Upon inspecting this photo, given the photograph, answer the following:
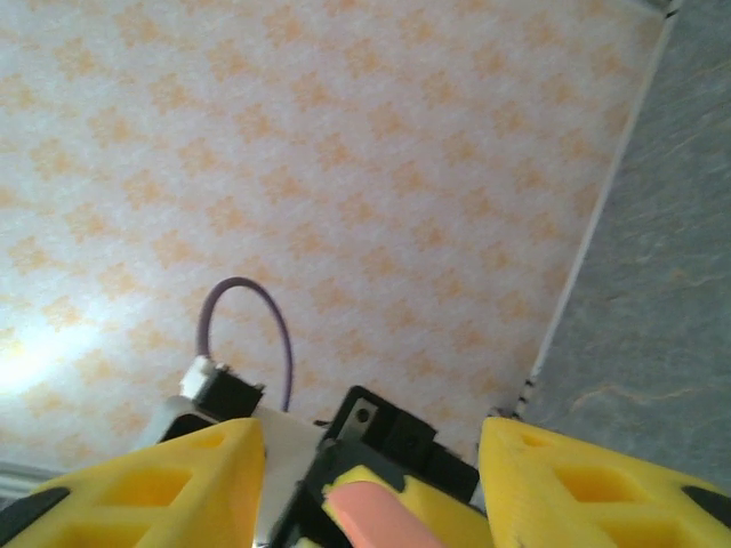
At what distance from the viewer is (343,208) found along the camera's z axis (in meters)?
0.69

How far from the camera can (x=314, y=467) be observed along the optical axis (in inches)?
6.92

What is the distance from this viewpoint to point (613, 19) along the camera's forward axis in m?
0.71

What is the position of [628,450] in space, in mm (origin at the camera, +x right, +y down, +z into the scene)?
(292, 203, 498)

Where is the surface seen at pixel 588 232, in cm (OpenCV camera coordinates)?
(33.5, -5.8, 68.1)

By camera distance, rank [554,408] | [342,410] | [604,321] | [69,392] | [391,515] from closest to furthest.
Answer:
[391,515], [342,410], [604,321], [554,408], [69,392]

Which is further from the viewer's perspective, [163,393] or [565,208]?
[565,208]

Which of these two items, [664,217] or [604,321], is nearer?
[664,217]

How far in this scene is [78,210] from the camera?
0.64 metres

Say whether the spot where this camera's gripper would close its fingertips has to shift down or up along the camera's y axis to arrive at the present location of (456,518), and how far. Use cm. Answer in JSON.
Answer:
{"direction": "down", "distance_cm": 3.8}

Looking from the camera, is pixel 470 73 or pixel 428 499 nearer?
pixel 428 499

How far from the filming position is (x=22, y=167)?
62.0cm

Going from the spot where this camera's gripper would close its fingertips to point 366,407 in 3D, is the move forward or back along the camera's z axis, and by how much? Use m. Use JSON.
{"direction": "forward", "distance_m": 0.105}

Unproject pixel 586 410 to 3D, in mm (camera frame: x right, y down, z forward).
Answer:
(281, 182, 577)

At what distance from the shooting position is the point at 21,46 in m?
0.59

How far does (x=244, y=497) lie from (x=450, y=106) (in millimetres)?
698

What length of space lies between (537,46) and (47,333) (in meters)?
0.87

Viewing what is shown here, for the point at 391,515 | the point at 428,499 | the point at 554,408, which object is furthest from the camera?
the point at 554,408

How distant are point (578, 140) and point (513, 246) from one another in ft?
0.67

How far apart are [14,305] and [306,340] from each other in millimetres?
431

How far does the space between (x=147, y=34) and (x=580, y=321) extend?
2.398ft

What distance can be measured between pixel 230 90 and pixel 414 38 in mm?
285

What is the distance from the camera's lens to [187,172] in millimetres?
652

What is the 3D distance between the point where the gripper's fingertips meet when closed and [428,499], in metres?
0.05

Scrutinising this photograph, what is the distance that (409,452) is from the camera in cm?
19.6

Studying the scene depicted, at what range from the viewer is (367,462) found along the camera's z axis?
15.4 cm

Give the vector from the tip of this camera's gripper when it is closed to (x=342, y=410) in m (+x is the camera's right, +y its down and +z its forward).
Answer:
(-0.013, 0.028, 0.108)
